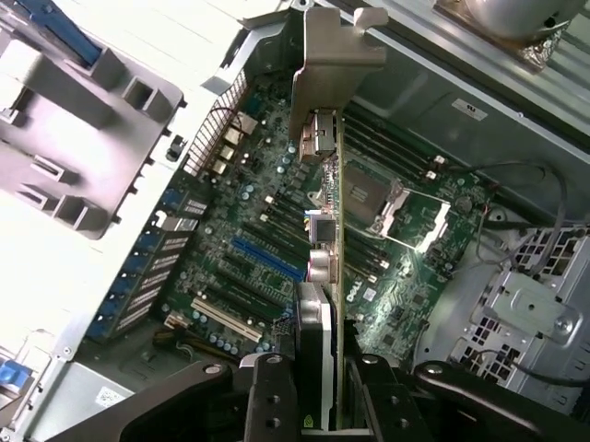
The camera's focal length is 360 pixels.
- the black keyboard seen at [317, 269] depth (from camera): not in view
